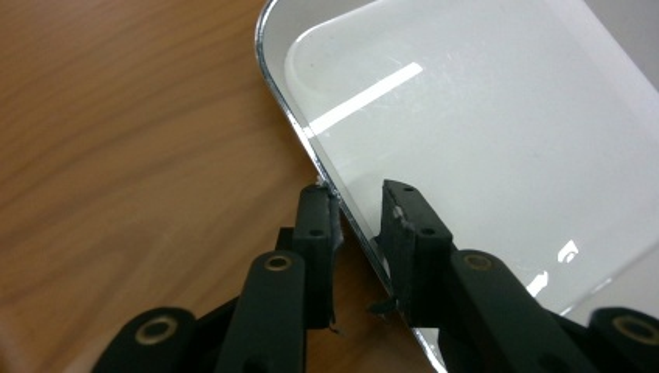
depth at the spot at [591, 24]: 7.6 inches.
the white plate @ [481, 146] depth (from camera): 6.9 inches.
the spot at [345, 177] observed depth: 6.7 inches.
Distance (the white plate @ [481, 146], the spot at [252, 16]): 5.9 inches.
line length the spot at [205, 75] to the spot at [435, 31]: 5.2 inches.
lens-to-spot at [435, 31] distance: 7.4 inches.
